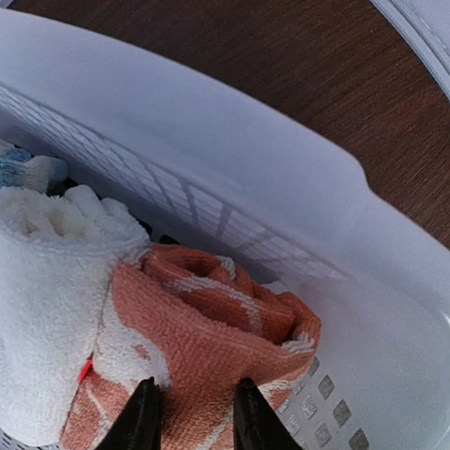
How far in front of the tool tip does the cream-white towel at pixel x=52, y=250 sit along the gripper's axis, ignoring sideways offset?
20 mm.
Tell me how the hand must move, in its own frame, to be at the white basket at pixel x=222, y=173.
Right by 4 mm, up by 73 mm and back by 9 mm.
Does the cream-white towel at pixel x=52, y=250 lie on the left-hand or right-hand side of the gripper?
Left.
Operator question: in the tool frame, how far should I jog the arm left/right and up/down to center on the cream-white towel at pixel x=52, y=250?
Left by 46 mm and up by 41 mm.
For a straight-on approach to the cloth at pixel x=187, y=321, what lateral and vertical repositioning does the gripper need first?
Left by 3 mm and up by 29 mm.
